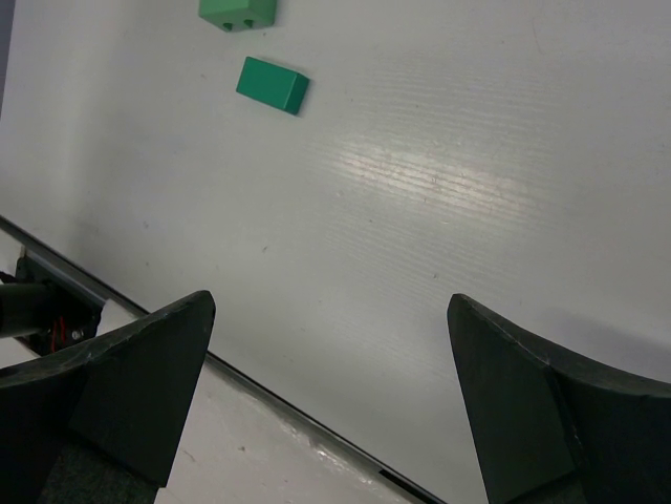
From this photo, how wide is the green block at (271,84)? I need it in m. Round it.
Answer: 0.03 meters
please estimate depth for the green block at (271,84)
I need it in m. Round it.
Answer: 0.32 meters
